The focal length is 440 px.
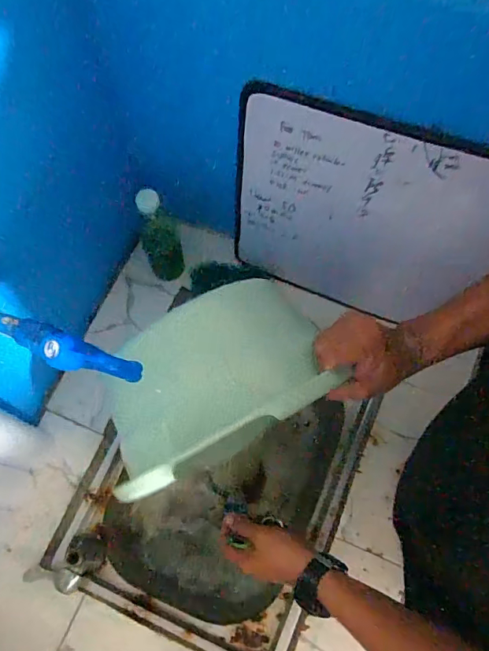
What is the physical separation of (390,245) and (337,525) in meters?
0.390

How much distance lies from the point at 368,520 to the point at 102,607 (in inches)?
15.62

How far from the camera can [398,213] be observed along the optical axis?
0.574 meters

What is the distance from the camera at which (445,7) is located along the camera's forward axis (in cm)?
41.0

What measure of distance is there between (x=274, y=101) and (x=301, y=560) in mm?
510

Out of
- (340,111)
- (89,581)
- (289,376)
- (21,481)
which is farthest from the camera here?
(21,481)

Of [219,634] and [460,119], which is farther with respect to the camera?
[219,634]

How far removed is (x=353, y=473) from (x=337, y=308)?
0.266 meters

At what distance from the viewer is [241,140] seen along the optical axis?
0.586 m

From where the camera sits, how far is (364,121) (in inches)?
19.95

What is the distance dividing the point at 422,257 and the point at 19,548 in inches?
26.57

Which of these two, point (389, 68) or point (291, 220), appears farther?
point (291, 220)

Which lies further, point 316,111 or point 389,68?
point 316,111

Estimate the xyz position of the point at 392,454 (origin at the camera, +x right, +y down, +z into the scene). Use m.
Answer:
(0.216, 0.195, 0.642)

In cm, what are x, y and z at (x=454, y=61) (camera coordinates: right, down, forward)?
(17.7, -21.8, 43.5)

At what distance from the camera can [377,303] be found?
705mm

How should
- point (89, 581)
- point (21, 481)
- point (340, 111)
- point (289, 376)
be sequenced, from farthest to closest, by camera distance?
point (21, 481), point (89, 581), point (340, 111), point (289, 376)

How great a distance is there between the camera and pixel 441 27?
0.422 meters

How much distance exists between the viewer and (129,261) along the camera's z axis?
73.8 cm

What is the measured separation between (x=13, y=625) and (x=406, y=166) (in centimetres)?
74.4

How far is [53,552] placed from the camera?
0.594m

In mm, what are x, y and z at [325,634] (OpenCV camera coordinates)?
(109, 414, 539)

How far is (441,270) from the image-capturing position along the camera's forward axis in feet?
2.007
